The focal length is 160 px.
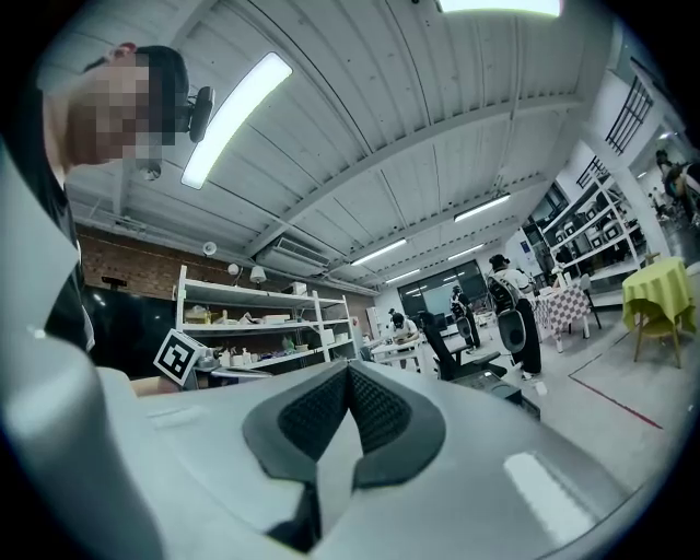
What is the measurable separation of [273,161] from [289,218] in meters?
0.763

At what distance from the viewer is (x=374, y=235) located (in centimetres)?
334.9

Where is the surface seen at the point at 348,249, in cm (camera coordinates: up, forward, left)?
(68.8, 371.1, 0.3)

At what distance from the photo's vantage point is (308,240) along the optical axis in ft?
9.882

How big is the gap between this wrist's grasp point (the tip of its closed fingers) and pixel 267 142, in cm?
191.1

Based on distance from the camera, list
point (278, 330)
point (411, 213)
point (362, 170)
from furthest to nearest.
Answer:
point (411, 213) → point (278, 330) → point (362, 170)

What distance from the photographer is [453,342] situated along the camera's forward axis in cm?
433.0

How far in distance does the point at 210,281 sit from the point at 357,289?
3975 mm

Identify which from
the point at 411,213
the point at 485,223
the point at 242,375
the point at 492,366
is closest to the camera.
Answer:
the point at 242,375

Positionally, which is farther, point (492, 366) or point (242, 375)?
point (492, 366)

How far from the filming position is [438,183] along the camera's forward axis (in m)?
2.180

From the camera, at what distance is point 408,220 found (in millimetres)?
3064

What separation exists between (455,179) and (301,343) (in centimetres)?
388.8

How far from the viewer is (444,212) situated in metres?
2.911

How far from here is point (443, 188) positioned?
230.5 centimetres

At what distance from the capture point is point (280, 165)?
1493 mm

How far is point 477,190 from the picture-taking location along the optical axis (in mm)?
2412

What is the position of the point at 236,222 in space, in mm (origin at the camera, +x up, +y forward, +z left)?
(831, 2050, 1609)

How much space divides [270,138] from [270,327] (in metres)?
2.016

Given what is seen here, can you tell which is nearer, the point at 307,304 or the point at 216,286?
the point at 216,286

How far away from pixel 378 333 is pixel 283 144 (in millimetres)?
5723

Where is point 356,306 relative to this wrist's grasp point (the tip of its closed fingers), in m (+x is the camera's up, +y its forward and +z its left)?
(-0.839, 5.362, -0.258)

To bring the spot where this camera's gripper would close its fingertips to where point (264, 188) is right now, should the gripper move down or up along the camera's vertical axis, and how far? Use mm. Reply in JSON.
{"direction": "up", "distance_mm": 1151}

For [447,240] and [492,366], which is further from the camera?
[447,240]

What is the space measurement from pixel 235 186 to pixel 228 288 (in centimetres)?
117.0

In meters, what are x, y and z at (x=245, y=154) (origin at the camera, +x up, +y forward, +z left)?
(1.242, 1.244, 1.017)

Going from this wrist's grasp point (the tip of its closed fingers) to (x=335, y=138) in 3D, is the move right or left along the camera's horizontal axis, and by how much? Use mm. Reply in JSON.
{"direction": "left", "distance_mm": 125}
